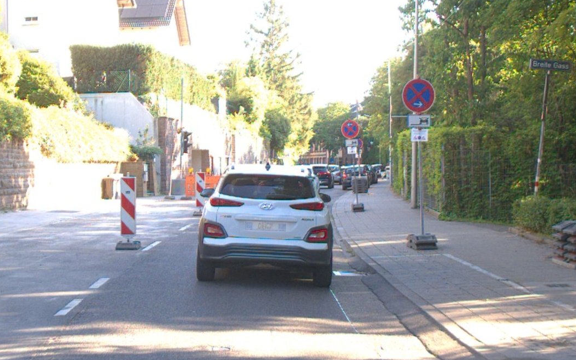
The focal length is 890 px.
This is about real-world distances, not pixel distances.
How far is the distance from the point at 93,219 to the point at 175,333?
17066 mm

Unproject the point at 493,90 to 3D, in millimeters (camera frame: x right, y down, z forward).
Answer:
(7842, -3253, 34678)

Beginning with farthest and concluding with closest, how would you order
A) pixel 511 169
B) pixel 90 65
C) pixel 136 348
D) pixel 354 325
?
pixel 90 65 > pixel 511 169 > pixel 354 325 > pixel 136 348

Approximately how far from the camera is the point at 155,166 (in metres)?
45.7

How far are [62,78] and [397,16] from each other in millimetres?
18987

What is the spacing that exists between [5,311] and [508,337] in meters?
5.00

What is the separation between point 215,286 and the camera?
11387mm

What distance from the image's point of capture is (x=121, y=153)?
1576 inches

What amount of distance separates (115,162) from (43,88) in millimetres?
6862

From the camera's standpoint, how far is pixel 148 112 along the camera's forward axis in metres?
45.8

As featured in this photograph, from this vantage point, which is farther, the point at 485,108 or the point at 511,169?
the point at 485,108

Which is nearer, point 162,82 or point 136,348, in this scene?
point 136,348

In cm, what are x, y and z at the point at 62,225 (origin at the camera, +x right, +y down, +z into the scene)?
(-576, 111, 2237)

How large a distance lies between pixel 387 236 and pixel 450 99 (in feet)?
42.0

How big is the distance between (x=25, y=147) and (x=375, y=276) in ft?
61.2

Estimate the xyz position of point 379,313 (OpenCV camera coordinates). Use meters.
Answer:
(1.00, 1.39, 9.89)

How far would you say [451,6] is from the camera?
28.0m

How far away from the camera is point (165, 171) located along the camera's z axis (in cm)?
4571

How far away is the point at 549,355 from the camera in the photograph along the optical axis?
7245 millimetres

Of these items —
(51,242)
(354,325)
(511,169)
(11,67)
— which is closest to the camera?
(354,325)

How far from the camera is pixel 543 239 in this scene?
55.2 feet

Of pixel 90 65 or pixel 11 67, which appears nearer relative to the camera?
pixel 11 67

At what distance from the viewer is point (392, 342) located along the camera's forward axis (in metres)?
8.24
